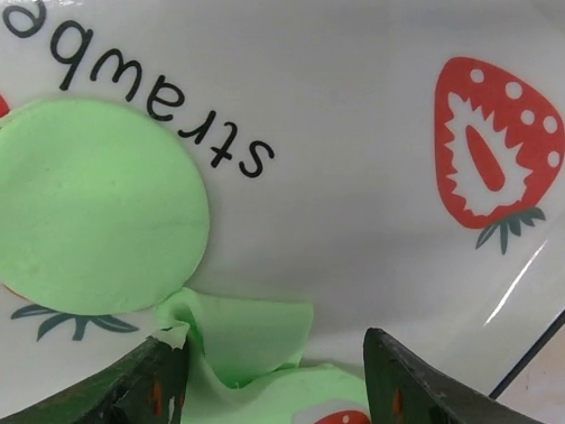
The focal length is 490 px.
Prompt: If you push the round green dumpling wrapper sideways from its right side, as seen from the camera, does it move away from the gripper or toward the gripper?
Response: Away from the gripper

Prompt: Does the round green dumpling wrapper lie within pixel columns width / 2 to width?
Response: No

